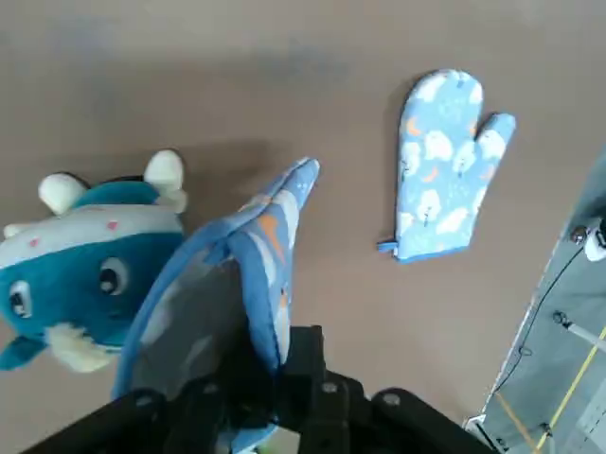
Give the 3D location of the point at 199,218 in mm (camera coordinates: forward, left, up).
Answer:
(432, 126, 15)

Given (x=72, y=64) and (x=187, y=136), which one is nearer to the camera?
(x=72, y=64)

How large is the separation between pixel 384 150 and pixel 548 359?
2.672 metres

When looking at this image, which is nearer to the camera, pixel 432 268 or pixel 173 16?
pixel 173 16

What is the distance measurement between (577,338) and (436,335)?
237.7 cm

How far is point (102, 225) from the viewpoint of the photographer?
25.9 centimetres

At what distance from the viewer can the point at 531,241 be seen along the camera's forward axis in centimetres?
63.1

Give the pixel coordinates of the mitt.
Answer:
(227, 285)

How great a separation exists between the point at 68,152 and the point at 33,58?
0.277ft

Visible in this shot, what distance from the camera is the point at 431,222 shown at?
20.39 inches

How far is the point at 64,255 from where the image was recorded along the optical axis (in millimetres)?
245

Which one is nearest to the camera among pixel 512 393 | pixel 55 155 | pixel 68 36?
pixel 68 36

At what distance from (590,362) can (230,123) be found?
3250 millimetres

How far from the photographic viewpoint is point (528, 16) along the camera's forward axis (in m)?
0.434

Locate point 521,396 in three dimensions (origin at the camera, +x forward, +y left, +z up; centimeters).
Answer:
(256.6, -152.3, -117.6)

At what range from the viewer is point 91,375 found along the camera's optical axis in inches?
19.49

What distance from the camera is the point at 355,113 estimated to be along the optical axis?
428mm

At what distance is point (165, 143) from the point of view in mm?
380
